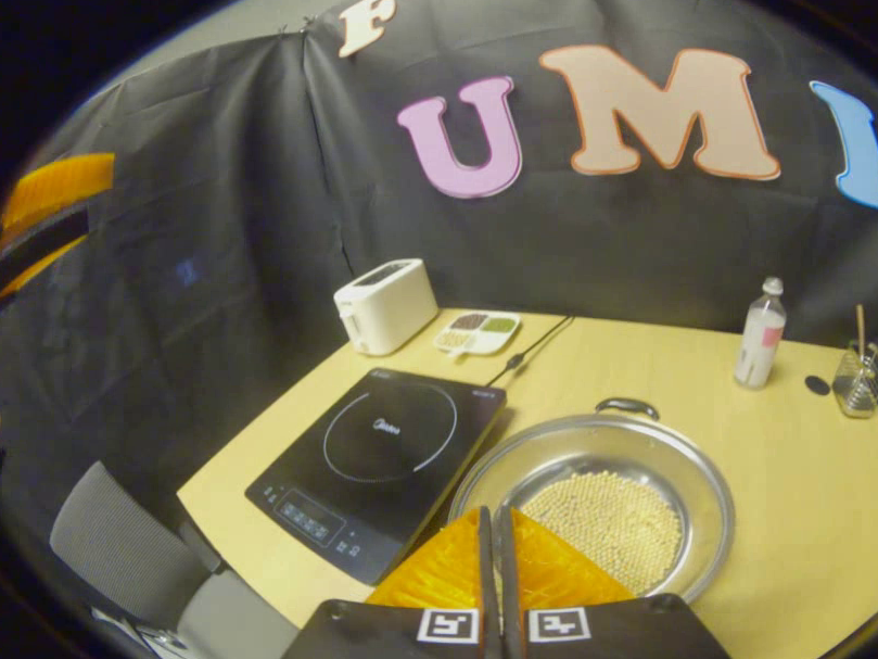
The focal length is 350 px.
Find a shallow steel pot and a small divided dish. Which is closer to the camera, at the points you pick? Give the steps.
Shallow steel pot: at (662, 480), depth ≈ 35.2 cm
Small divided dish: at (474, 332), depth ≈ 74.4 cm
Comparison: 35.2 < 74.4
Closer to the camera: shallow steel pot
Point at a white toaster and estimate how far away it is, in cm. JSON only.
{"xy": [385, 305], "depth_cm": 67.5}
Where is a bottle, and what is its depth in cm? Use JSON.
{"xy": [760, 334], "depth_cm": 41.1}
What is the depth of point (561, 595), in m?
0.08
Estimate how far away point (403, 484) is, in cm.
37.1
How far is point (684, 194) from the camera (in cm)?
47.4
